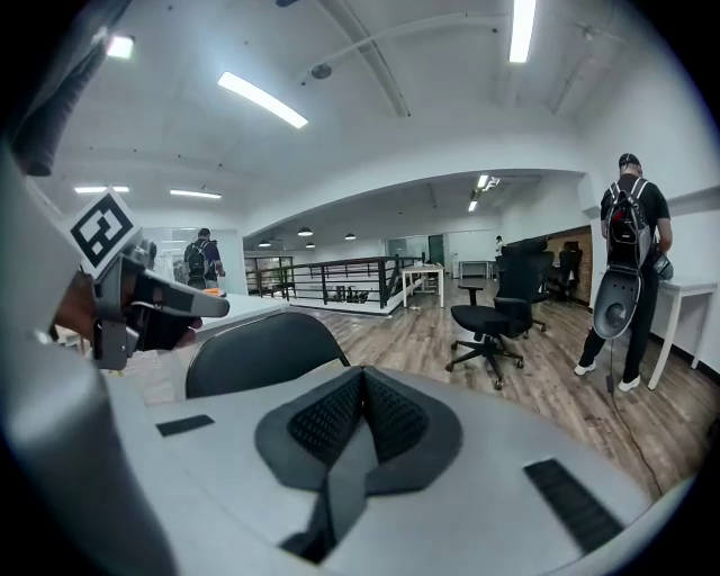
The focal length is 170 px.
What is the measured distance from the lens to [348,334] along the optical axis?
7.172 feet

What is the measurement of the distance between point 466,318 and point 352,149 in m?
3.353

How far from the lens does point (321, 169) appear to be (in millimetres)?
3110

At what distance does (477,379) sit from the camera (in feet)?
3.402

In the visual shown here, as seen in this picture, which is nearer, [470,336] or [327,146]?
[470,336]

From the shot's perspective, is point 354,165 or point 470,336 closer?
point 470,336

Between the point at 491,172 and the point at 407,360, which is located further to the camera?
the point at 491,172

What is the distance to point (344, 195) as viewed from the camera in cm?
296.9

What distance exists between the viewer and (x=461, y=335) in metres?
1.794

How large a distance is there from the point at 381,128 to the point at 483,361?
12.110 ft

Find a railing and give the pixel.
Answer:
(336,282)

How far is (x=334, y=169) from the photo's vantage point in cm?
296.7

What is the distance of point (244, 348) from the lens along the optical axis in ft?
1.117

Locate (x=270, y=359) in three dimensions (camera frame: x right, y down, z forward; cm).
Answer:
(-23.1, 19.2, 37.9)

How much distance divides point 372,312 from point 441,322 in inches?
45.17

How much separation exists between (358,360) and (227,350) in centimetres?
139.1

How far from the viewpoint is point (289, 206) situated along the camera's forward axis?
12.161 ft

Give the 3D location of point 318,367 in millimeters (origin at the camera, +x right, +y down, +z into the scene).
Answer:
(-129, 252, 473)
